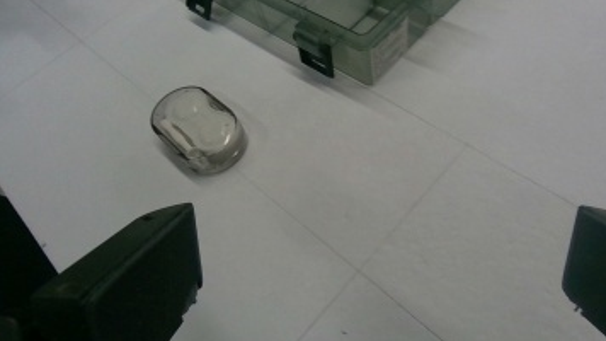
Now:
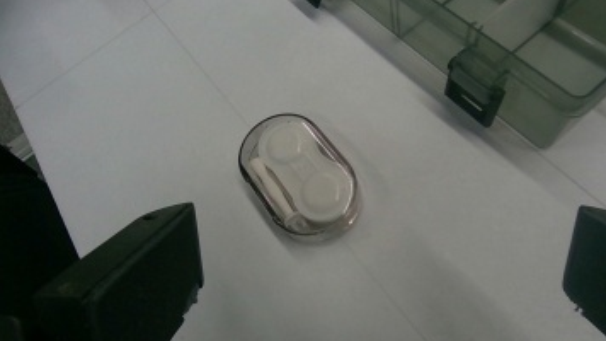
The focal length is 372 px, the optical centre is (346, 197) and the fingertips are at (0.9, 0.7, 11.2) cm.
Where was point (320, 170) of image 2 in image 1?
[211, 119]
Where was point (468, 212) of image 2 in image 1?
[324, 134]
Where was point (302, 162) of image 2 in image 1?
[198, 116]
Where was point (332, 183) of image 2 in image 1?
[220, 125]
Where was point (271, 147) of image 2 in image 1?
[175, 110]
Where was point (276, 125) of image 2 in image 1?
[178, 95]
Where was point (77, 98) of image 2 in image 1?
[19, 110]
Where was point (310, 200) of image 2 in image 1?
[205, 139]
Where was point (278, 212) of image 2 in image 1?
[181, 150]
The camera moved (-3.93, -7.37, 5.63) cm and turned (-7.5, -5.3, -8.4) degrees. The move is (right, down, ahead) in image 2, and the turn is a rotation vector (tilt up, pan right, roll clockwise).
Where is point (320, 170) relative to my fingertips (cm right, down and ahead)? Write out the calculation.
Same point in image 1: (211, 119)
Lens distortion: small
With the camera's turn undone = (211, 119) rotated by (7.5, 5.3, 8.4) degrees = (261, 53)
Disparity in y = 53 − 170 = -117 px
Pixels from centre = 53 − 197 = -144 px
Depth = (focal length × move down − pixels from centre × move ahead) / disparity = (372 × (-7.37) − (-144) × 5.63) / (-117) = (-2741.64 − (-810.72)) / (-117) = -1930.92 / (-117) = 16.5 cm
Right of the camera = (x − centre x) × depth / focal length = (320 − 346) × 16.5 / 372 = -1.2 cm
Down from the camera = (y − centre y) × depth / focal length = (170 − 197) × 16.5 / 372 = -1.2 cm
From the fingertips = (right, down, depth) − fingertips = (-1.2, -1.2, 16.5) − (0.9, 0.7, 11.2) = (-2.1, -1.9, 5.3) cm
Would closing now pinch that exact spot? no
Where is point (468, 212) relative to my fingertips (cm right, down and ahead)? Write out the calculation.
Same point in image 1: (324, 134)
Lens distortion: small
With the camera's turn undone = (324, 134) rotated by (7.5, 5.3, 8.4) degrees = (372, 83)
Disparity in y = 83 − 212 = -129 px
Pixels from centre = 83 − 197 = -114 px
Depth = (focal length × move down − pixels from centre × move ahead) / disparity = (372 × (-7.37) − (-114) × 5.63) / (-129) = (-2741.64 − (-641.82)) / (-129) = -2099.82 / (-129) = 16.3 cm
Right of the camera = (x − centre x) × depth / focal length = (468 − 346) × 16.3 / 372 = 5.3 cm
Down from the camera = (y − centre y) × depth / focal length = (212 − 197) × 16.3 / 372 = 0.7 cm
From the fingertips = (right, down, depth) − fingertips = (5.3, 0.7, 16.3) − (0.9, 0.7, 11.2) = (4.4, 0.0, 5.1) cm
Would closing now pinch that exact spot? no
